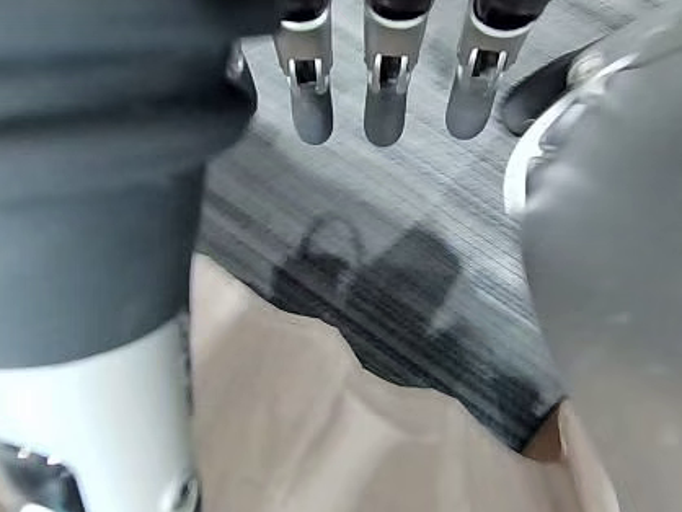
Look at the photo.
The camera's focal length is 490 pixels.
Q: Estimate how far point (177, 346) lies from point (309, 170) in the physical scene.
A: roughly 56.9 cm
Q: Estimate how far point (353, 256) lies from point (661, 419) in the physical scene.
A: roughly 49.2 cm
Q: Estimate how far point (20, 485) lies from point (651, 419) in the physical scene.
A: roughly 15.5 cm
